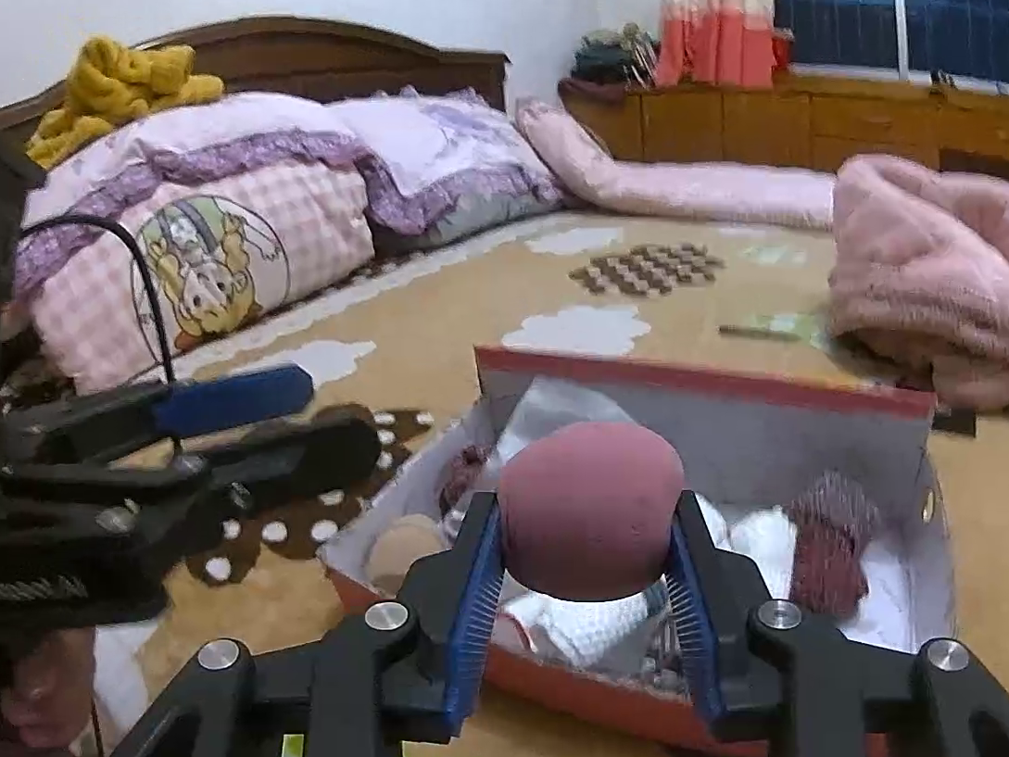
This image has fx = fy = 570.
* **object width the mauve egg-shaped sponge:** 3.4 centimetres.
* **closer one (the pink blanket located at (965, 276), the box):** The box.
